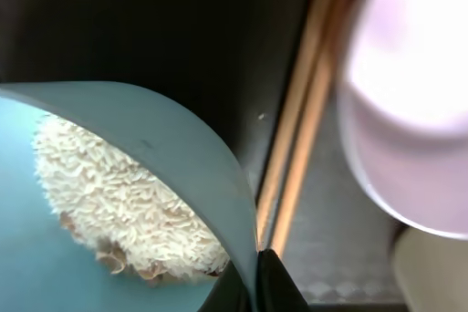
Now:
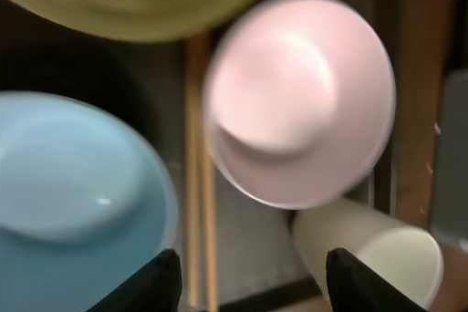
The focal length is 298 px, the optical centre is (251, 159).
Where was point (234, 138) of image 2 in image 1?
[363, 96]
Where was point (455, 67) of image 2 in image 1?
out of view
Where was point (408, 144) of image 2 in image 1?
out of view
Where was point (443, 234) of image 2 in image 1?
out of view
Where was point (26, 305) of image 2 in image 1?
[37, 259]
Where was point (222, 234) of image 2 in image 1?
[301, 226]
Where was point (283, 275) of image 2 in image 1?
[363, 294]
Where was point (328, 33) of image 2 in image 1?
out of view
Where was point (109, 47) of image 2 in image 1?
out of view
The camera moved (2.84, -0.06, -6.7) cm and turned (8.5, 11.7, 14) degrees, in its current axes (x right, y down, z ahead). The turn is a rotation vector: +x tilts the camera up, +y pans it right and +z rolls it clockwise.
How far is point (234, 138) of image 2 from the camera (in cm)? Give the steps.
Match in image 1: (363, 96)
Lens distortion: small
With the camera's turn undone = (363, 96) rotated by (-8.5, -11.7, -14) degrees = (285, 127)
Parallax in x = 285 - 234 = 51 px
Pixels from centre = 285 - 251 = 34 px
Depth = (focal length × move right - pixels from centre × move ahead) / parallax = (298 × 2.84 - 34 × (-6.7)) / 51 = (846.32 - (-227.8)) / 51 = 1074.12 / 51 = 21.1 cm
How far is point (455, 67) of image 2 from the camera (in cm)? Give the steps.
Match in image 1: out of view, so can't triangulate
Estimated depth ≈ 25.1 cm
